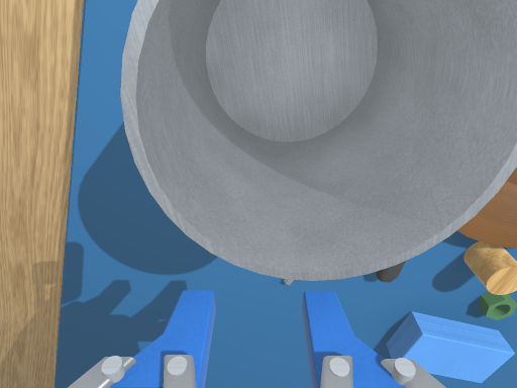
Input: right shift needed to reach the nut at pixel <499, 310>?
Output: Yes.
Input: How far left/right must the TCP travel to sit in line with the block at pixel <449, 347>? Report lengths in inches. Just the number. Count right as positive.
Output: +5.5
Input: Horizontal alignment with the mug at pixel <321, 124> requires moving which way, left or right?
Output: right
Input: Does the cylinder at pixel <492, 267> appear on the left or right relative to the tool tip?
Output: right
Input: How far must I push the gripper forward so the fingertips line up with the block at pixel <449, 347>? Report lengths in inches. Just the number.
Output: 3.1
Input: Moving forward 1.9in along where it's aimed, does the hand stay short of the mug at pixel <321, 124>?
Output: Yes.
